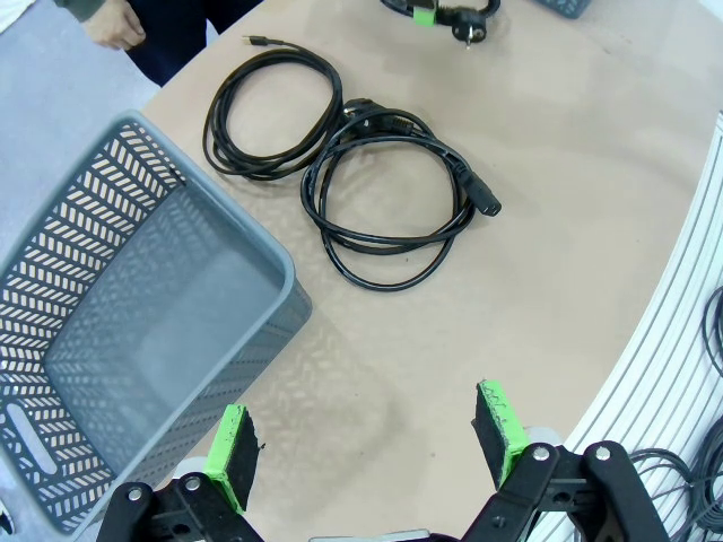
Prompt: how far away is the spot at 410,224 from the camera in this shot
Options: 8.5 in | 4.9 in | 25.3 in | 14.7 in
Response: 14.7 in

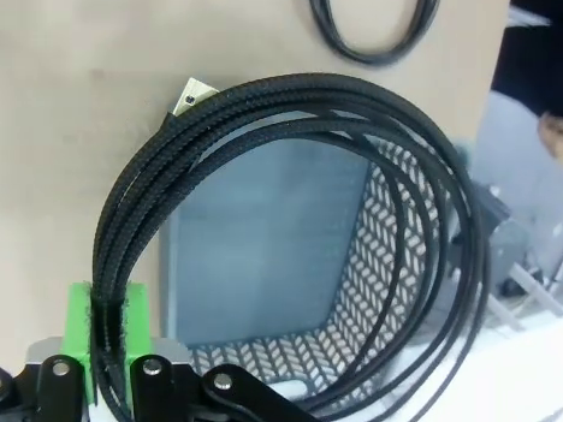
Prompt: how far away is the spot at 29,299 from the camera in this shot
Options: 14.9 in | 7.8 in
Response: 14.9 in

